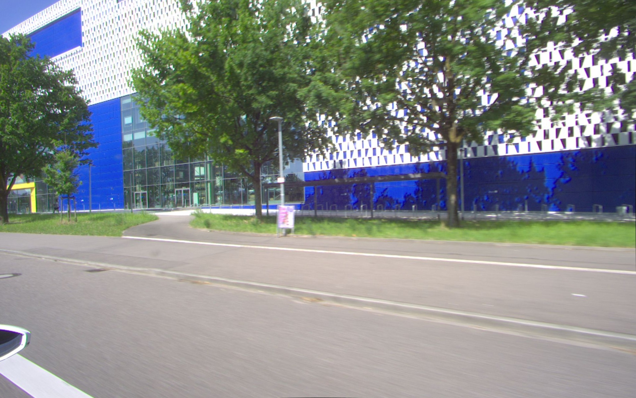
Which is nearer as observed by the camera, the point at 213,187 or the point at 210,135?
the point at 210,135

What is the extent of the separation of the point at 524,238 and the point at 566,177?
1790 centimetres

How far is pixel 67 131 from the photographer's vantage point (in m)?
27.6

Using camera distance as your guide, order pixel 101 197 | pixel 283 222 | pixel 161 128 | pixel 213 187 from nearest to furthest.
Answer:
pixel 283 222, pixel 161 128, pixel 101 197, pixel 213 187

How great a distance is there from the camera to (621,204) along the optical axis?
21834 mm

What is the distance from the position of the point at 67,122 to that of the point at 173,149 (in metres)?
13.1

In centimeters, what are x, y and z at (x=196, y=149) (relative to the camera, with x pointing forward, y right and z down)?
(2085, -780, -343)

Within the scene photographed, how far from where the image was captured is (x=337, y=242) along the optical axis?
1107 cm

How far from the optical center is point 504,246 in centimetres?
935

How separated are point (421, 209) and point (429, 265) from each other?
2141cm

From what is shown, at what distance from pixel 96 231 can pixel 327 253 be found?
1387 cm

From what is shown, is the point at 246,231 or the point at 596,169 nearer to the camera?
the point at 246,231

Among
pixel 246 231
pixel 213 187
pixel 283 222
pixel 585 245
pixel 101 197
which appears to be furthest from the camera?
pixel 213 187

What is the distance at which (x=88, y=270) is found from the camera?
825 centimetres

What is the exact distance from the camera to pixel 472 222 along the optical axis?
18392mm

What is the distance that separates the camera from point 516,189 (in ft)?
80.4

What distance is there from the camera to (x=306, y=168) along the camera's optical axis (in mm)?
32472

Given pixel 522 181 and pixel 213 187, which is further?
pixel 213 187

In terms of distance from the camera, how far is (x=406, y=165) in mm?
28162

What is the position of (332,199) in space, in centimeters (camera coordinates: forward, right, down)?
(3133, 138, -56)

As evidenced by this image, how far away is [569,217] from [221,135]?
1966 centimetres

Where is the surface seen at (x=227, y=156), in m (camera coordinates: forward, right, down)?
(19.52, -5.43, -2.83)

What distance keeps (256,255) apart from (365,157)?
2223 centimetres
